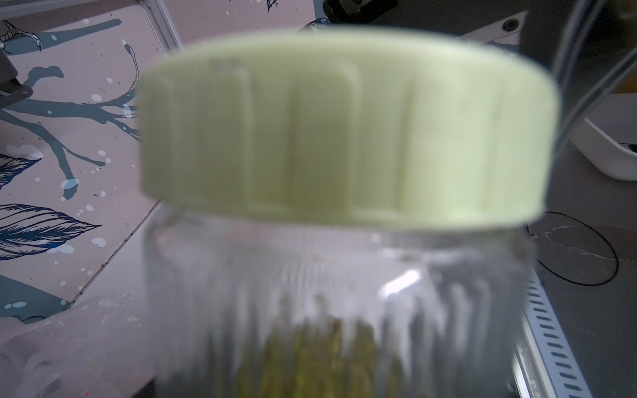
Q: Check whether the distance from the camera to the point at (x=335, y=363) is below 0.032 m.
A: No
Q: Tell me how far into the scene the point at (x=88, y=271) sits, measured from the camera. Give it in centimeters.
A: Approximately 50.2 cm
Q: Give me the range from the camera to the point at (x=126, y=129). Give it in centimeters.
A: Approximately 57.0 cm
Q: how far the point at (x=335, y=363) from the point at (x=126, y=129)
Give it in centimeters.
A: Approximately 73.3 cm
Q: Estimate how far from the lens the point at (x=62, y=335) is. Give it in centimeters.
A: Approximately 14.2 cm
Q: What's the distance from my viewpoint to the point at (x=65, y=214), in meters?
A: Approximately 0.466 m
